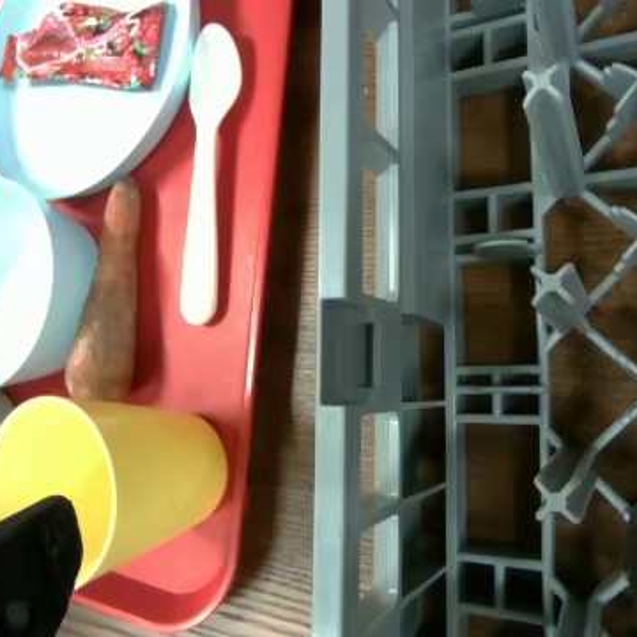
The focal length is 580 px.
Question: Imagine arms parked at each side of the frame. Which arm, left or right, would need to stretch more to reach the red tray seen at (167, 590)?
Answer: Right

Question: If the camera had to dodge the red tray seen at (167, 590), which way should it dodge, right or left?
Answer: Right

